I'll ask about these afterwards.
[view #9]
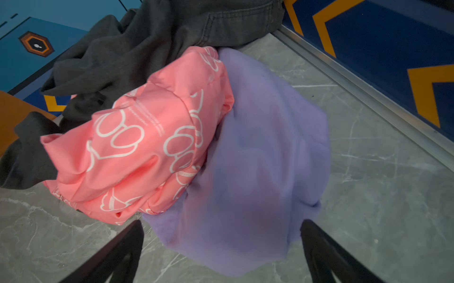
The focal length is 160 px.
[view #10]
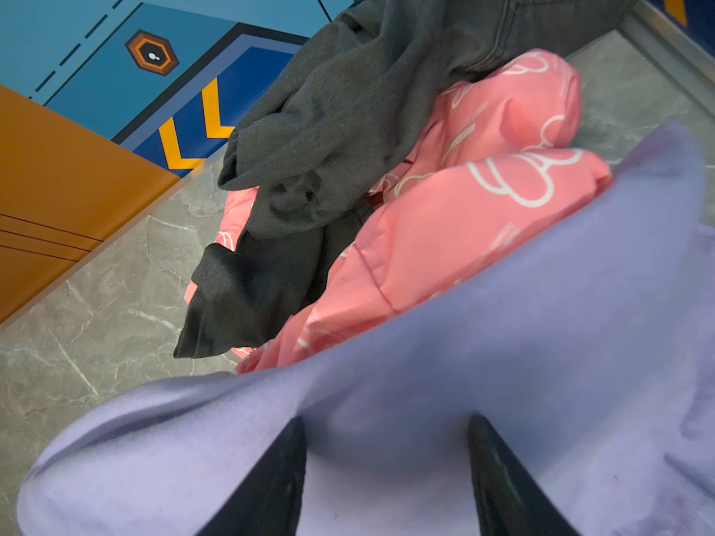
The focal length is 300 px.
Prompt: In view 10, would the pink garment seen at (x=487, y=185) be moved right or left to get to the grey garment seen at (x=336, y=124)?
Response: left

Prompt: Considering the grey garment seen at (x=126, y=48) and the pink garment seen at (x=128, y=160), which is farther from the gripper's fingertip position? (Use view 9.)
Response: the grey garment

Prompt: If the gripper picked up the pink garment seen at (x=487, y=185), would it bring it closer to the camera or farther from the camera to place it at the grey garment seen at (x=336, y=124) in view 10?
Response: farther

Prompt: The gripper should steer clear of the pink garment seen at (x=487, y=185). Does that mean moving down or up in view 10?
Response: down

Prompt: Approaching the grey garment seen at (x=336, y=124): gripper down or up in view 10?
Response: up

